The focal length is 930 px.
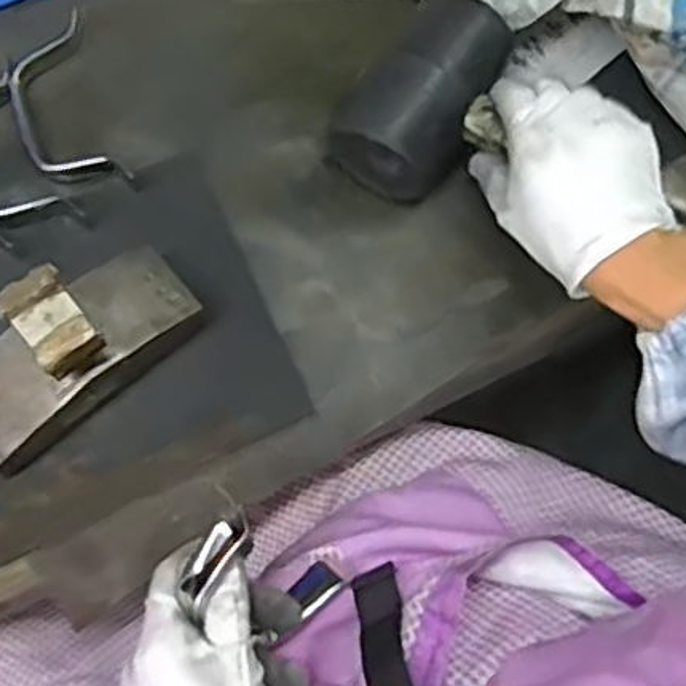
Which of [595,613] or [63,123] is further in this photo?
[63,123]

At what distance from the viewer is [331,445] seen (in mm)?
548

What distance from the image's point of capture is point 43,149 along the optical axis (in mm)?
563

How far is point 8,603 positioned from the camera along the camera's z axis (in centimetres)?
51.8

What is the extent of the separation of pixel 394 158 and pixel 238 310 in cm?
12.9

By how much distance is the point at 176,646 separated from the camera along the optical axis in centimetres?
40.0

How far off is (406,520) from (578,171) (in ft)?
0.685

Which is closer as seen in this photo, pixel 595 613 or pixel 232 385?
pixel 595 613

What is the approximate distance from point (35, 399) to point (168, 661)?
0.510 ft

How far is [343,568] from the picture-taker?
49.9cm

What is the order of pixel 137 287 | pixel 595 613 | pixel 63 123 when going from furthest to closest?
1. pixel 63 123
2. pixel 137 287
3. pixel 595 613

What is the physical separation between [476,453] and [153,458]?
0.635 ft

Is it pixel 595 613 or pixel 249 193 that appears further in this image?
pixel 249 193

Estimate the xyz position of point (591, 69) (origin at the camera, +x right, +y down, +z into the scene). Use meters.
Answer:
(0.161, -0.180, 0.609)

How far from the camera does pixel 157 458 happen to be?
529 millimetres

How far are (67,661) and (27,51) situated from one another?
0.388 m

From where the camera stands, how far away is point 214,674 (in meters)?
0.390

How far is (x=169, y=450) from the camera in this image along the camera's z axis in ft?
1.741

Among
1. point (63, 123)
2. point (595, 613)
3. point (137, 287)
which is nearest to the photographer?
point (595, 613)

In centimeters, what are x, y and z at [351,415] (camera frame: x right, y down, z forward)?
(0.4, 4.1, 55.1)

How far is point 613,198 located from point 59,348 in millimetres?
277

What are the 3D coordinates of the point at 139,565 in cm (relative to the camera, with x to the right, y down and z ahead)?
(-11.5, 12.4, 52.7)

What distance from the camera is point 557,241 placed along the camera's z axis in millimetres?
473
